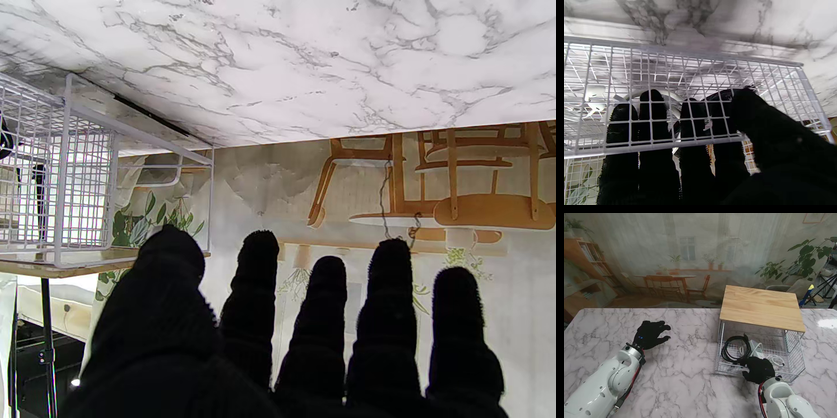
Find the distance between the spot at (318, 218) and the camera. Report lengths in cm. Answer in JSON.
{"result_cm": 65.7}
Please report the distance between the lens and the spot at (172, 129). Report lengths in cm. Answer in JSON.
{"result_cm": 44.2}
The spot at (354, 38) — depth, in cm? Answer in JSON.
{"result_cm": 21.4}
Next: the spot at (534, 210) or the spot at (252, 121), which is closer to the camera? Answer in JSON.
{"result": "spot at (252, 121)"}
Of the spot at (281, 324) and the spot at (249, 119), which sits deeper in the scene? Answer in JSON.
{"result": "spot at (281, 324)"}
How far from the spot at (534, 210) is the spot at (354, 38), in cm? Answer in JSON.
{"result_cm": 46.5}
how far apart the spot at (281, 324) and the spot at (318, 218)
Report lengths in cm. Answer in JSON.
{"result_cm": 22.8}
